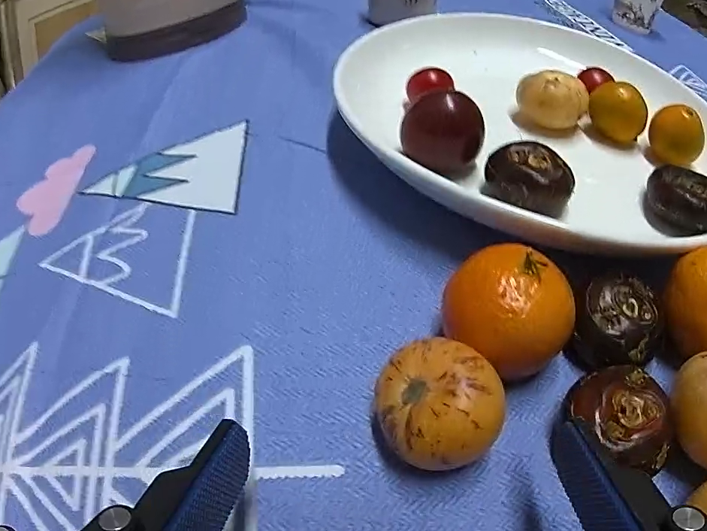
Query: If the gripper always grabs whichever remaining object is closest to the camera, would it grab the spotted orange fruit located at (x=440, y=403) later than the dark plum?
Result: no
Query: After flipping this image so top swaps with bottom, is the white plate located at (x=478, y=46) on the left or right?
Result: right
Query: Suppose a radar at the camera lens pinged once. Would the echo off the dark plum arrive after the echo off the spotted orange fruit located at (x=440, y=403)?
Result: yes
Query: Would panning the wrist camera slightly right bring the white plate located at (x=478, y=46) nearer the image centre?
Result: yes
